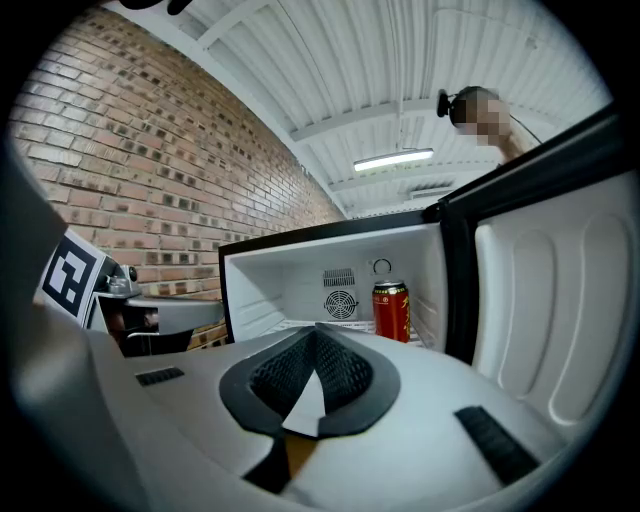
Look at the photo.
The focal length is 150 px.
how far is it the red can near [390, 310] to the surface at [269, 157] approx 1.315 metres
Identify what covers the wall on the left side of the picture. It is brickwork.
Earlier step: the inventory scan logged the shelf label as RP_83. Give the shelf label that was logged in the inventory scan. RP_83
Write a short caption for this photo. Gripper facing an open mini fridge
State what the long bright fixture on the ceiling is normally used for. It is used to light up the room.
